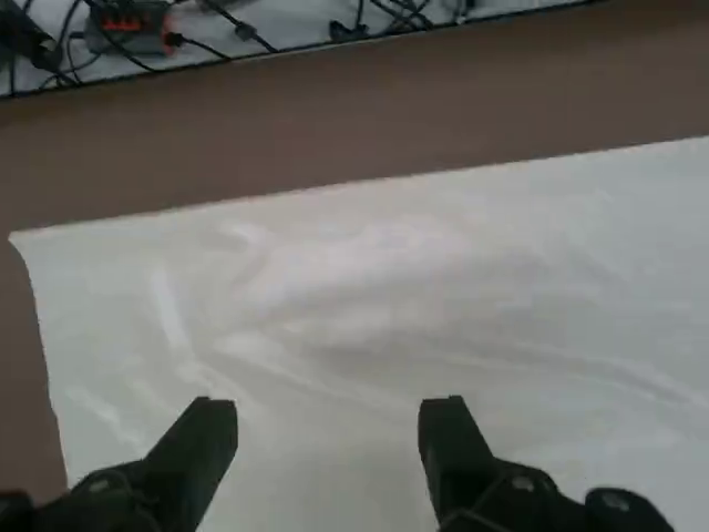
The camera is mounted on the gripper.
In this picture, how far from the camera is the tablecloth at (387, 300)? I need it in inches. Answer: 20.7 inches
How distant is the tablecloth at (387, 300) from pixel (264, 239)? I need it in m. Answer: 0.169 metres
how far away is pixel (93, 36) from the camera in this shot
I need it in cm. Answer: 51.6 centimetres
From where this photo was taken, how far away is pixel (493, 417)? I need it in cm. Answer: 52.3 centimetres
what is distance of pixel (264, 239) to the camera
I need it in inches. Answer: 20.9 inches
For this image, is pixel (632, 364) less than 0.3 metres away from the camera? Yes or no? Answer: no
